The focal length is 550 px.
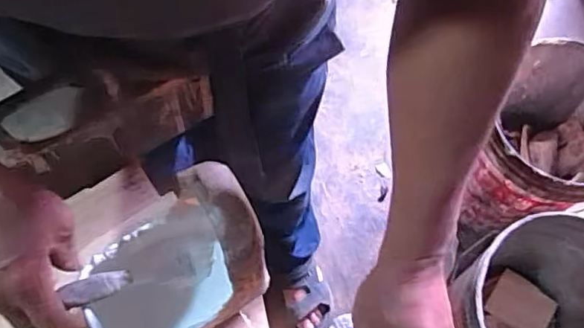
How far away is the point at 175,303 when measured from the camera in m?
0.500

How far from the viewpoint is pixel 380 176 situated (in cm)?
133.2

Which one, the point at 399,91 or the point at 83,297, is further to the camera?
the point at 83,297

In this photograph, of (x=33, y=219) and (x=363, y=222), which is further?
(x=363, y=222)

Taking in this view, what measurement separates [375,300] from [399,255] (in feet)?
0.132

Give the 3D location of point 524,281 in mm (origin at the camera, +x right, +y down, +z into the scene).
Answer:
(490, 248, 1124)

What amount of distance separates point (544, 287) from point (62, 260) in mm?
1019

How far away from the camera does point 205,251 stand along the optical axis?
20.72 inches

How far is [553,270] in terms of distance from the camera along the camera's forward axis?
43.08 inches

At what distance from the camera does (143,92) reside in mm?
560

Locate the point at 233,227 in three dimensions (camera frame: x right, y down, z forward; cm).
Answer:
(-3.7, 4.2, 35.6)

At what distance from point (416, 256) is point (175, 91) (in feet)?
1.060

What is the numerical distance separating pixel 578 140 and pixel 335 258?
0.590m

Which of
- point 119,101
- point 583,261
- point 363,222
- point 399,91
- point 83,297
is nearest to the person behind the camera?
point 399,91

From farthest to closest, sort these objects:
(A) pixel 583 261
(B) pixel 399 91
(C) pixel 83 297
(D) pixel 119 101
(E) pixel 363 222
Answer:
(E) pixel 363 222 > (A) pixel 583 261 > (D) pixel 119 101 > (C) pixel 83 297 > (B) pixel 399 91

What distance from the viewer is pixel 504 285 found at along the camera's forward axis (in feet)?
3.738

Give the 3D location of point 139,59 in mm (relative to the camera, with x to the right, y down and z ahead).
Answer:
(-129, -88, 487)

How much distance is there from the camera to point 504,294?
1130 mm

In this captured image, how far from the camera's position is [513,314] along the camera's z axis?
1110 mm

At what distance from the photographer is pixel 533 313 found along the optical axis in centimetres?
110.1

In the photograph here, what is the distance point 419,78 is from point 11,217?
0.293 m

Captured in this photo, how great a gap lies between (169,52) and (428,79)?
0.231 metres
